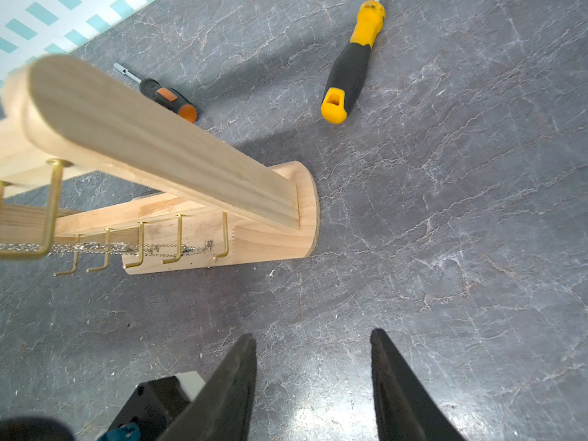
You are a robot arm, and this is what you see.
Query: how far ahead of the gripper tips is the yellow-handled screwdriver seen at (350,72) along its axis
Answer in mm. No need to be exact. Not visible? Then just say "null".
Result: Approx. 196mm.
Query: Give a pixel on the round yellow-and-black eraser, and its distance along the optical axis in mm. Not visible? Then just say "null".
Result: null
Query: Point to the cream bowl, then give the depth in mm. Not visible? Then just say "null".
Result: null
